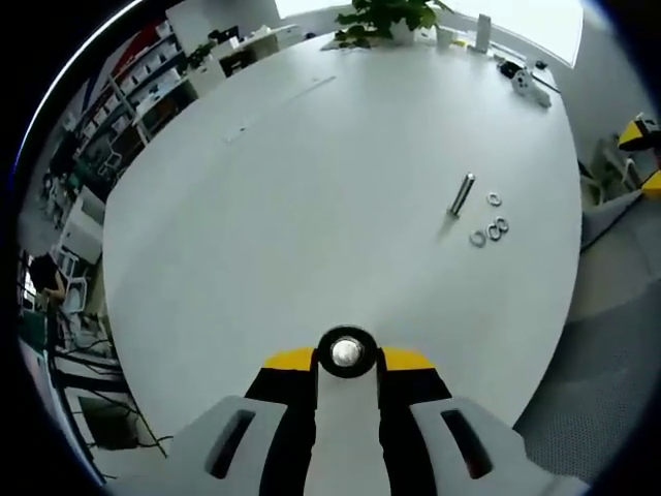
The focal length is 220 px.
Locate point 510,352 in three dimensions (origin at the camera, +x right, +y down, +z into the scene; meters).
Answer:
(0.161, 0.096, 0.147)

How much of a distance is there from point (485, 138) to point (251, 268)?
37.6 centimetres

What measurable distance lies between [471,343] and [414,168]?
0.203 metres

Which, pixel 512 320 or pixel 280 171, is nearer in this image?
pixel 512 320

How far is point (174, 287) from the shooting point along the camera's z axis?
0.229 metres

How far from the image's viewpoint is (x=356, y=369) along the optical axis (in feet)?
0.392

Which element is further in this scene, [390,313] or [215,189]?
[215,189]

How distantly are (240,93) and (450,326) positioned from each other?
2.340ft

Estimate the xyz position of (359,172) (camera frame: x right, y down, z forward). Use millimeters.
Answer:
(20, -97, 251)

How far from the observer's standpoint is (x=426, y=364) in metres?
0.079

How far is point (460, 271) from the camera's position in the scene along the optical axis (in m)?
0.188

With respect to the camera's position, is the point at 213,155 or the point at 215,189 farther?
the point at 213,155

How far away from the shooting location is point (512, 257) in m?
0.182

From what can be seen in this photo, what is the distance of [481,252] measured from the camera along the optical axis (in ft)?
0.627

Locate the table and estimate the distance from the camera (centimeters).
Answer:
(310, 165), 26.7 centimeters

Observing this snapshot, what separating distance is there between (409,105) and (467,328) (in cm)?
34.6

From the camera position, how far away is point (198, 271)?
0.760 feet

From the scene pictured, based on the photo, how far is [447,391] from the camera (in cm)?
6.2
